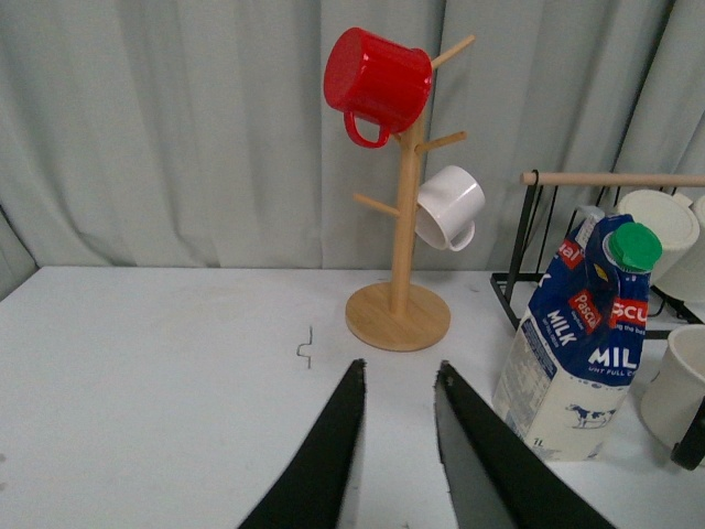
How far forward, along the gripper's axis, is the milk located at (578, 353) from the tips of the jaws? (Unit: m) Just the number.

0.15

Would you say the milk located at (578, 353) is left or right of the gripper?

right

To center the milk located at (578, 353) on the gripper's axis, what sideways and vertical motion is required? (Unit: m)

right: 0.15 and down: 0.13

